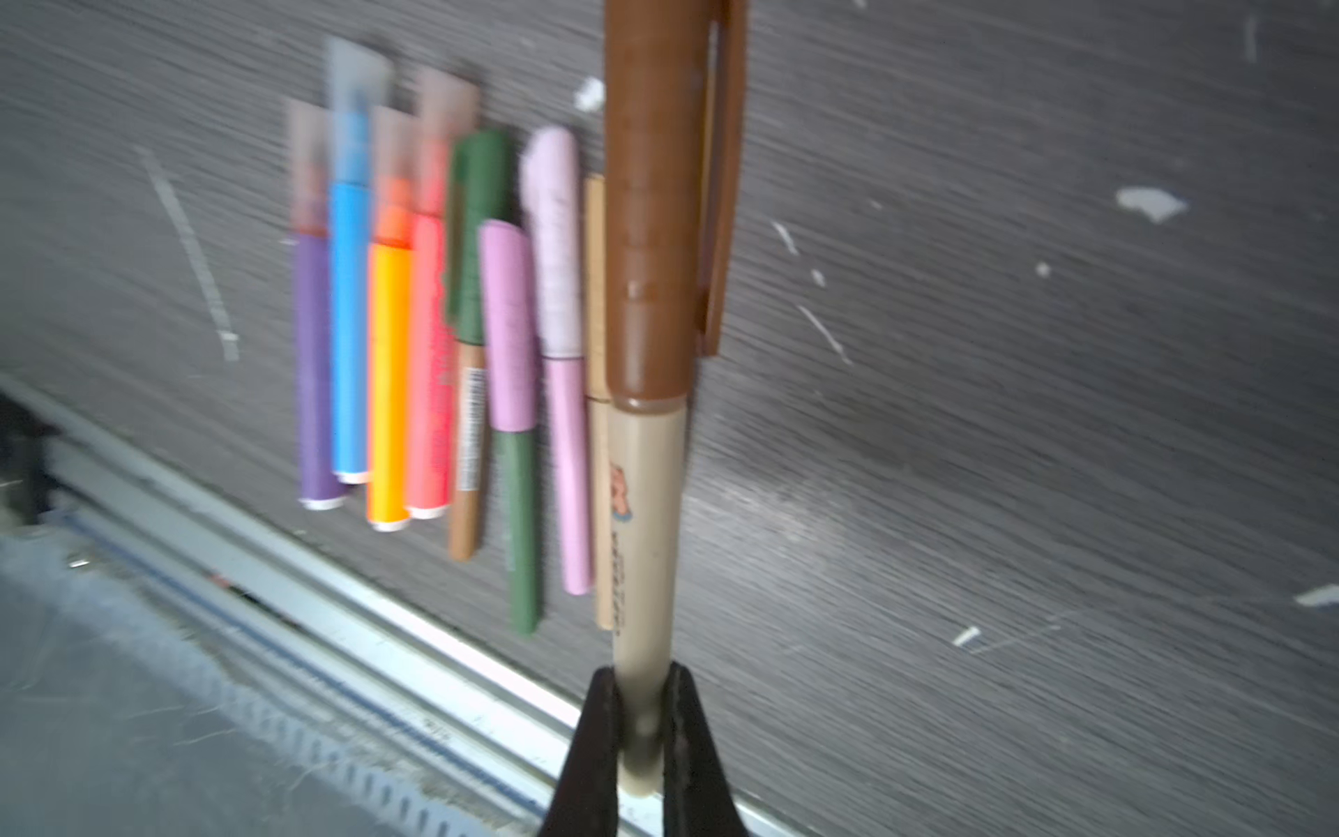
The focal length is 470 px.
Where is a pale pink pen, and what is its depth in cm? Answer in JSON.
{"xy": [551, 178], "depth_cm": 12.9}
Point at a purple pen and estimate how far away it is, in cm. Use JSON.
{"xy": [309, 120], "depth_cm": 14.7}
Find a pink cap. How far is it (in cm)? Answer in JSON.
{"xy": [504, 245], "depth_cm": 13.2}
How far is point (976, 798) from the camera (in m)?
0.154
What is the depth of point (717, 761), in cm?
7.0
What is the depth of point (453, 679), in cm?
20.6
